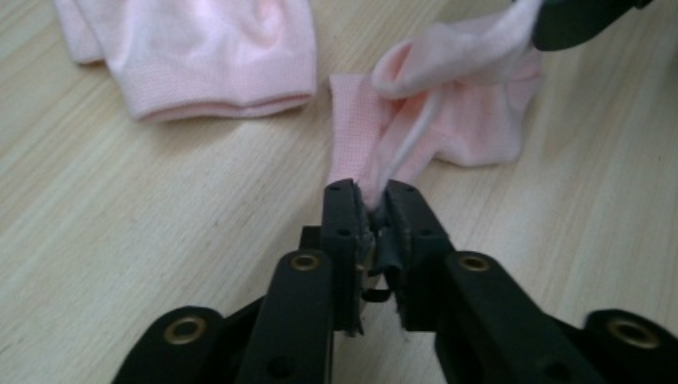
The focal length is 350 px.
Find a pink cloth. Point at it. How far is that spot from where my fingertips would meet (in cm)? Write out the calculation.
Where the fingertips would meet: at (368, 215), depth ≈ 11.4 cm
Pink cloth: at (213, 58), depth ≈ 12.3 cm
Forward = object depth - fingertip depth = 12.3 - 11.4 = 0.9 cm
Right of the fingertips ≈ -5.4 cm
Down from the fingertips ≈ -5.5 cm
Total distance = sqrt(forward^2 + right^2 + down^2) = sqrt(0.9^2 + (-5.4)^2 + (-5.5)^2) = 7.8 cm
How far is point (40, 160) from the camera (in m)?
0.116
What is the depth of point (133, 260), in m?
0.108
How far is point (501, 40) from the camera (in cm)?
7.9
